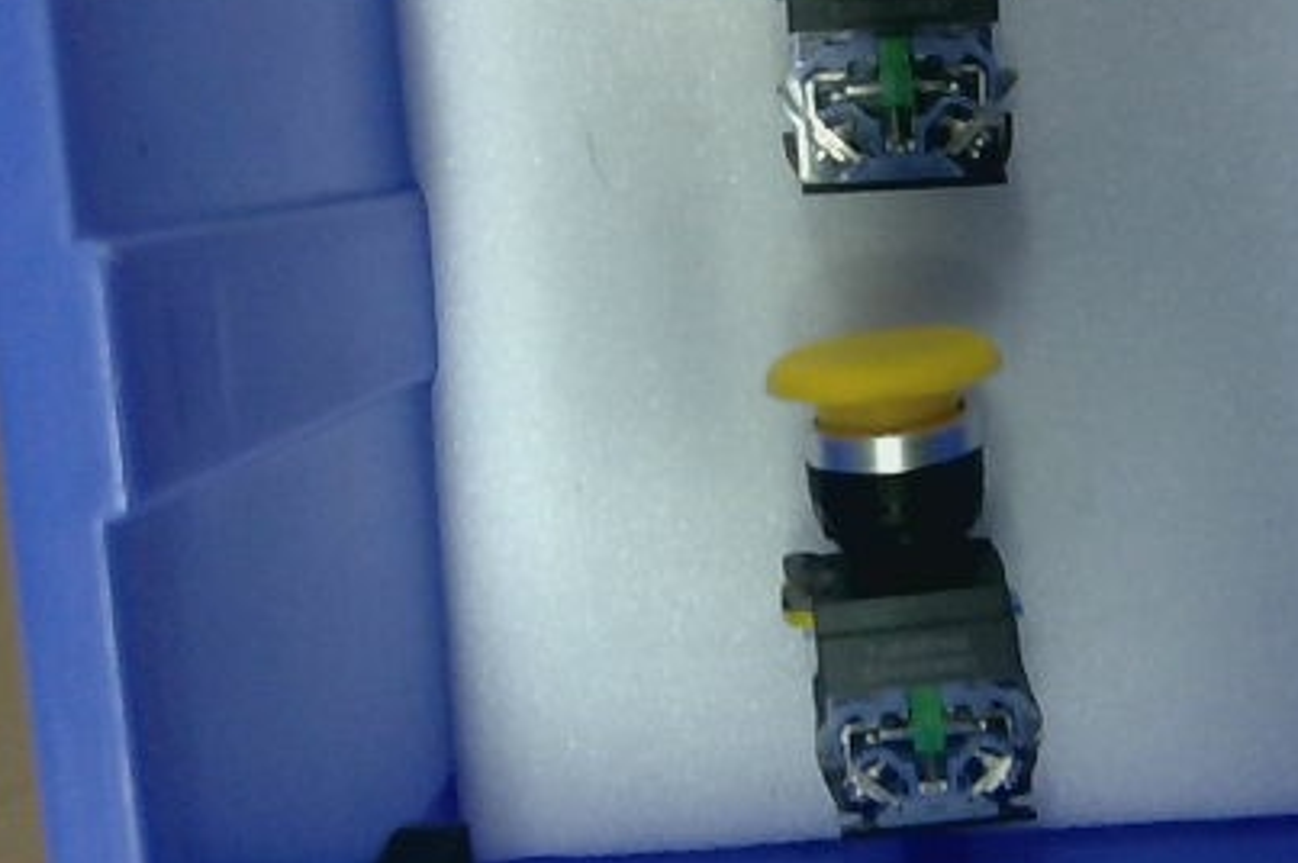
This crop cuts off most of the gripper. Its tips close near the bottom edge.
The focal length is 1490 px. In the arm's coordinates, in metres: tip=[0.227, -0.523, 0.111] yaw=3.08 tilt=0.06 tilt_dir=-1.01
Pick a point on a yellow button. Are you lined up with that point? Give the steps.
Yellow button: at (887, 378)
Spot straight below the gripper: (925, 650)
Error right in the picture ≈ -0.006 m
Error up in the picture ≈ 0.044 m
Picture right, in the arm's axes = (cos(yaw), sin(yaw)) = (cos(3.08), sin(3.08)) = (-0.998, 0.062)
Picture up, in the arm's axes = (-sin(yaw), cos(yaw)) = (-0.062, -0.998)
Move = error right × picture right + error up × picture up = -0.006 × (-0.998, 0.062) + 0.044 × (-0.062, -0.998) = (0.003, -0.044) m
Target = tip + move = (0.227, -0.523) + (0.003, -0.044) = (0.230, -0.567) m
Distance to move = √(0.003² + (-0.044)²) = 0.044 m
Lined up (within 0.02 m)? 0.044 ≥ 0.02, so no
